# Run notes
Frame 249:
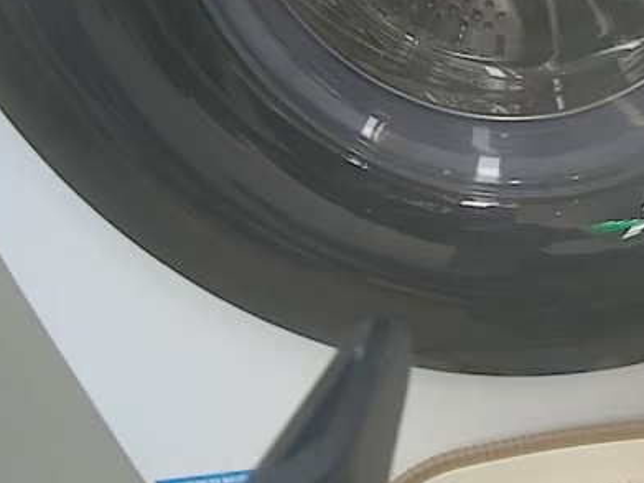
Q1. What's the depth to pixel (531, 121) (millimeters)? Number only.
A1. 426

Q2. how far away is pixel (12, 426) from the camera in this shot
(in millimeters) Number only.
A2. 882

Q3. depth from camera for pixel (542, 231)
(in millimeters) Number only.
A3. 403

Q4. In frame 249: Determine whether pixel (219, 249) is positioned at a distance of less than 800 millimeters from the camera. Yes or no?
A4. yes

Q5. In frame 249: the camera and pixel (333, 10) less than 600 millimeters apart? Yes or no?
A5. yes

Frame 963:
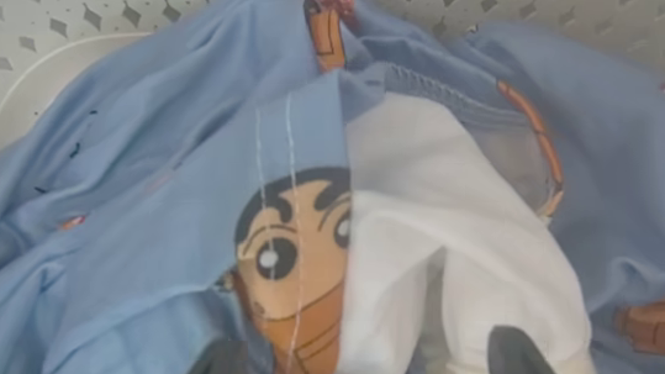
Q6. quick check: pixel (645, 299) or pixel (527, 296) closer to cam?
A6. pixel (527, 296)

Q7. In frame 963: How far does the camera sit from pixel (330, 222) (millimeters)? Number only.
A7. 107

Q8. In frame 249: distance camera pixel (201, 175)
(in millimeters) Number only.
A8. 409

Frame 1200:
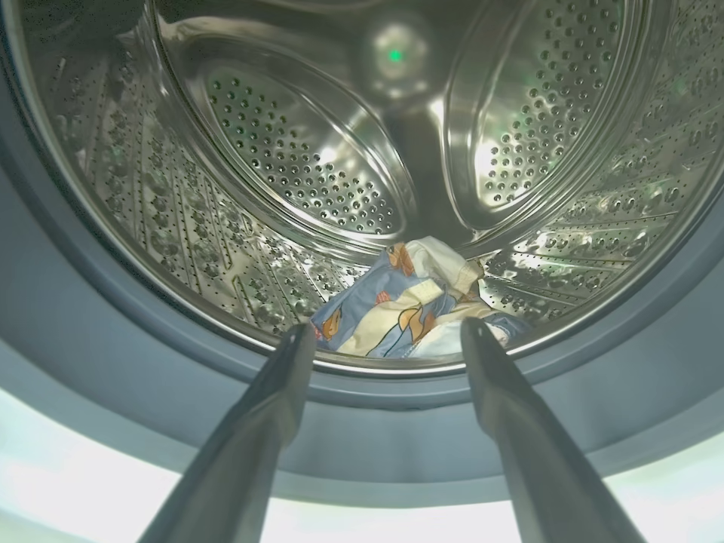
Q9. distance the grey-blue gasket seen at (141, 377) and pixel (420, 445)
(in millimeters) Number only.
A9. 148

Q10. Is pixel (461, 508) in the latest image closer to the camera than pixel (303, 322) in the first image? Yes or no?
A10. yes

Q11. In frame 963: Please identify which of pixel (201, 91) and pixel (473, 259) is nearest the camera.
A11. pixel (473, 259)

